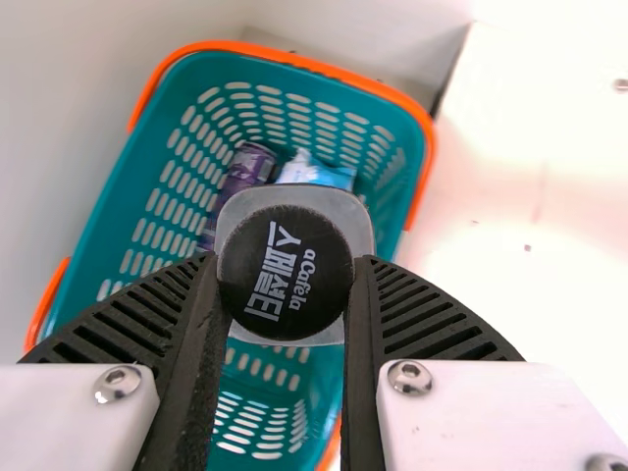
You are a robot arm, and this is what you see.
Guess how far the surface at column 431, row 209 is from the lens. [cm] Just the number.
38.5
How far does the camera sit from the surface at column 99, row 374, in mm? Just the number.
67
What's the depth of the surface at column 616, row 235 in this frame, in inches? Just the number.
14.8
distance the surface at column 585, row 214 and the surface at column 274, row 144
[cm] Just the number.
37.2
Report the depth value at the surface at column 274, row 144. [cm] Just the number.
52.6
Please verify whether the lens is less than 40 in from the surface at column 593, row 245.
Yep
